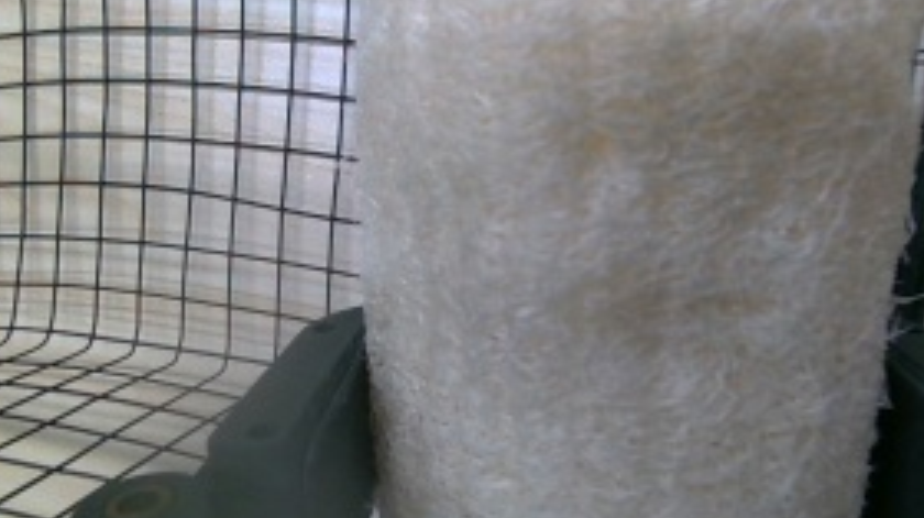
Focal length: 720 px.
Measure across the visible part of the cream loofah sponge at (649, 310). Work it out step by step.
Real span ≈ 5.2 cm
Edge pixels: (364, 310), (889, 310)
Apparent span = 889 - 364 = 525 px
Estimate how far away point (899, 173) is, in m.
0.064
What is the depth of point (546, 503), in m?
0.070
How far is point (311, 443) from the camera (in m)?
0.071
